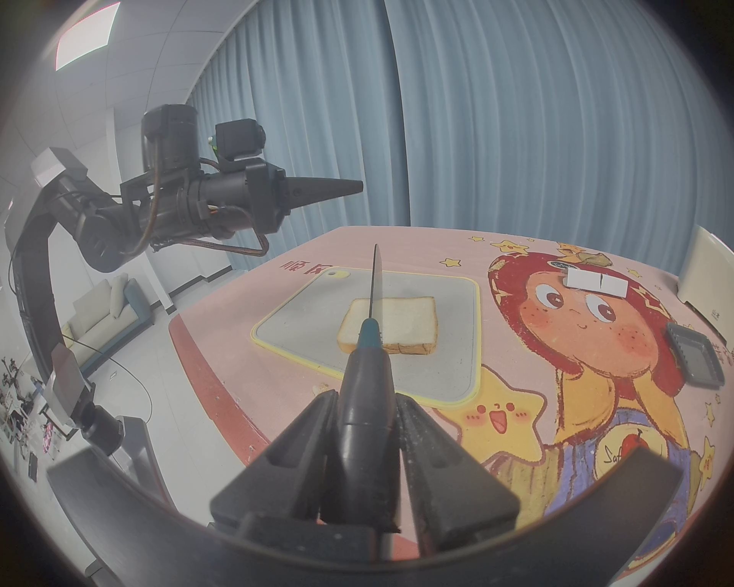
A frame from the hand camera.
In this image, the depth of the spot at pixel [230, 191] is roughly twelve centimetres.
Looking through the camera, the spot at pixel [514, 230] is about seventy-eight centimetres away.
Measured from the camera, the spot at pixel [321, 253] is forty-five centimetres away.
